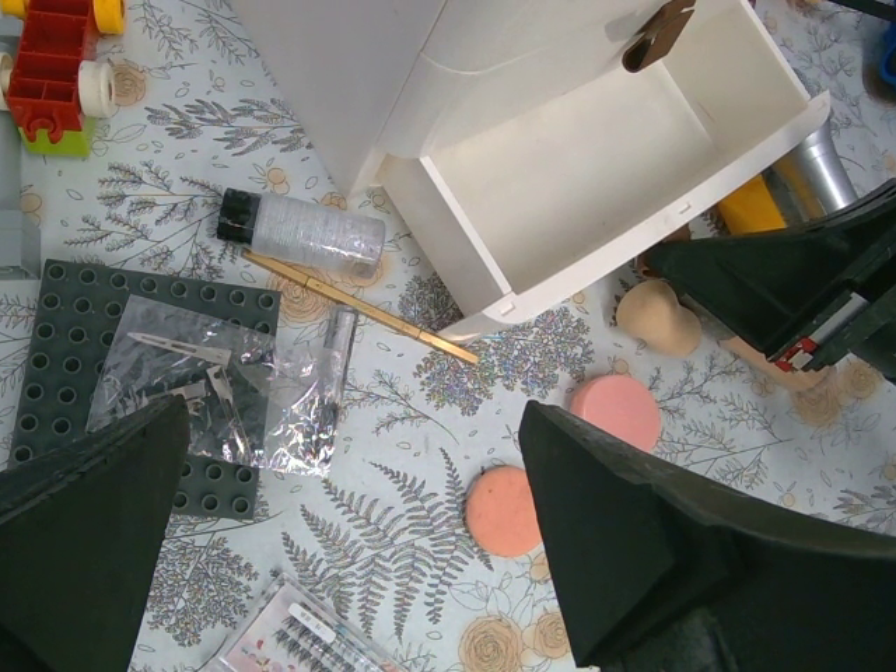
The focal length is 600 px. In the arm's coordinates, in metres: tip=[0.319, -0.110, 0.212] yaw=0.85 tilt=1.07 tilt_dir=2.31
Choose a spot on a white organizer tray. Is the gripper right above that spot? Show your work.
White organizer tray: pixel (534, 203)
Where the gripper would land: (287, 437)
Offset right in the image ≈ 0.159 m
Offset up in the image ≈ 0.153 m
Image right, in the arm's axes = (cos(yaw), sin(yaw)) = (cos(0.85), sin(0.85)) = (0.660, 0.751)
Image up, in the arm's axes = (-sin(yaw), cos(yaw)) = (-0.751, 0.660)
Move = offset right × image right + offset up × image up = 0.159 × (0.660, 0.751) + 0.153 × (-0.751, 0.660) = (-0.010, 0.220) m
Goal = tip + move = (0.319, -0.110) + (-0.010, 0.220) = (0.309, 0.110) m
Length of the move = √((-0.010)² + 0.220²) = 0.220 m
Lined up (within 0.02 m)? 0.220 ≥ 0.02, so no
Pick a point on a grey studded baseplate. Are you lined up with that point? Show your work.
Grey studded baseplate: pixel (88, 290)
Where the gripper would land: (287, 437)
Offset right in the image ≈ -0.107 m
Offset up in the image ≈ 0.076 m
Image right, in the arm's axes = (cos(yaw), sin(yaw)) = (cos(0.85), sin(0.85)) = (0.660, 0.751)
Image up, in the arm's axes = (-sin(yaw), cos(yaw)) = (-0.751, 0.660)
Move = offset right × image right + offset up × image up = -0.107 × (0.660, 0.751) + 0.076 × (-0.751, 0.660) = (-0.128, -0.030) m
Goal = tip + move = (0.319, -0.110) + (-0.128, -0.030) = (0.191, -0.140) m
Length of the move = √((-0.128)² + (-0.030)²) = 0.131 m
Lined up (within 0.02 m)? 0.131 ≥ 0.02, so no
